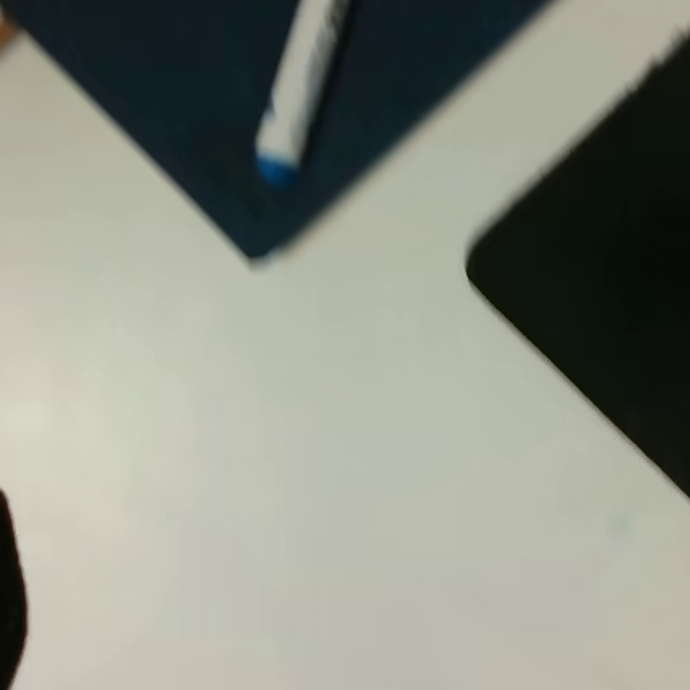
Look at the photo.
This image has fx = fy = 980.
vertical distance from gripper axis to the dark teal notebook seen at (164, 10) (end-effector frame) (mm)? Roughly is fine.
33 millimetres up
aligned with the pen seen at (319, 18) within 20 millimetres? Return a boolean.
False
Quick check: fingertips to the dark teal notebook seen at (164, 10), along the approach axis, how far (mm)? Roughly is fine.
~284 millimetres
Side offset from my fingertips to the dark teal notebook seen at (164, 10) (mm)? Roughly is fine.
86 millimetres to the left
